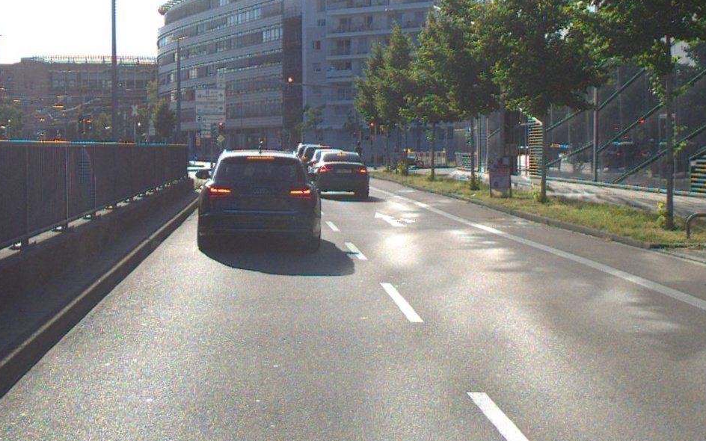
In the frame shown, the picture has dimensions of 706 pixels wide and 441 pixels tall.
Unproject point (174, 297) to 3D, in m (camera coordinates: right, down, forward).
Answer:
(-1.66, 0.69, 11.24)

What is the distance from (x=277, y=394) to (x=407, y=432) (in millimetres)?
1030

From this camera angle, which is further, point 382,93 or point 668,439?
point 382,93

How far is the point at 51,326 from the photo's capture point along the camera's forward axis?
9.00m

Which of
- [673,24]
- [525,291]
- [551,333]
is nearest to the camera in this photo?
[551,333]

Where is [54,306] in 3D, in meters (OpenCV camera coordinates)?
(-2.35, 0.65, 9.46)

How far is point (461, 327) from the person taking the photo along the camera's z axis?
9822mm

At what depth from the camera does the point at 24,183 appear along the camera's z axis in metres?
11.6

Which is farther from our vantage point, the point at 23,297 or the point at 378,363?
the point at 23,297

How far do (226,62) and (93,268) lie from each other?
67205 millimetres

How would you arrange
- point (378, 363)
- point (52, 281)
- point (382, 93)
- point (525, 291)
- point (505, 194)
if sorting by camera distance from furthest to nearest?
point (382, 93)
point (505, 194)
point (525, 291)
point (52, 281)
point (378, 363)

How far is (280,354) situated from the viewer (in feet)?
27.8

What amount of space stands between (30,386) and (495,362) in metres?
3.14

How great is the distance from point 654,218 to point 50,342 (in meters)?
15.5

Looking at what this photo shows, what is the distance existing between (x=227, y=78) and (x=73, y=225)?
2572 inches

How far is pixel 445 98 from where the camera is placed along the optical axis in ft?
140

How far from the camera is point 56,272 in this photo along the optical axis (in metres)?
11.8

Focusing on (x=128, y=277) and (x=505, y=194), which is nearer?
(x=128, y=277)

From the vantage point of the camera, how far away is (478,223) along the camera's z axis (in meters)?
22.6

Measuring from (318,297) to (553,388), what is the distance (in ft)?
13.8

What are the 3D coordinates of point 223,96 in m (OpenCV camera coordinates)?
(-8.46, -7.74, 78.42)

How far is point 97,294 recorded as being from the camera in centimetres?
1117

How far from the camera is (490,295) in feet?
39.9
